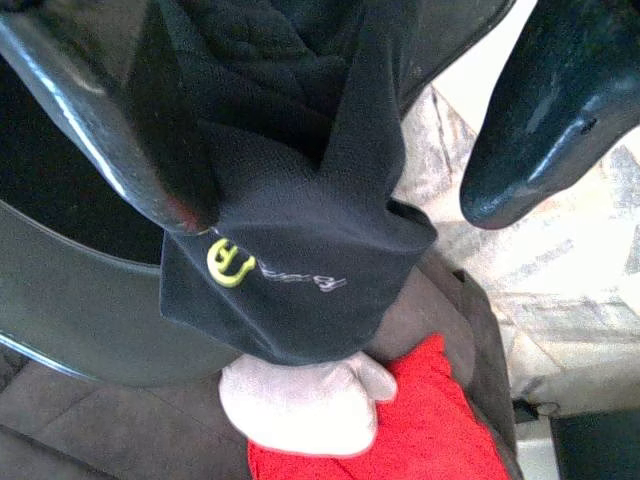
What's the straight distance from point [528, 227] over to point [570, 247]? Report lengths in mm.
112 mm
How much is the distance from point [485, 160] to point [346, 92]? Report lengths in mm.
35 mm
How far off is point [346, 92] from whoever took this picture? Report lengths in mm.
92 mm
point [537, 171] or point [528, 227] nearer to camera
point [537, 171]
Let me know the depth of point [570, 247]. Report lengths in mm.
904 mm
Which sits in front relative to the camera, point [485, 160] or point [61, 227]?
point [485, 160]
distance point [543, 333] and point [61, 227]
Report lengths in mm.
1183 mm
